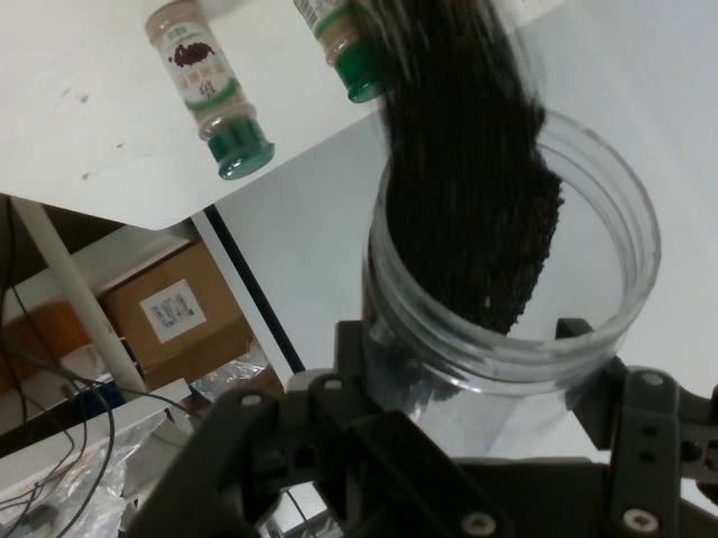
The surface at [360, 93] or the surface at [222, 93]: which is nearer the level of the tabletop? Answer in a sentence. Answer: It's the surface at [222, 93].
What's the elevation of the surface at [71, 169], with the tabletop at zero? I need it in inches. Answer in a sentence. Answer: It's 0.0 in up.
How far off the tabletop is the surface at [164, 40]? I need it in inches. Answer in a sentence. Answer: It's 0.7 in up.
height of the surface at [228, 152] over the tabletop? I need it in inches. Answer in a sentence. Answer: Its height is 3.7 in.
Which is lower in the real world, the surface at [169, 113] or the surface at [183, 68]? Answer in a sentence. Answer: It's the surface at [169, 113].
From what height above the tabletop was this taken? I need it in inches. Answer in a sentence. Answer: It's 8.7 in up.
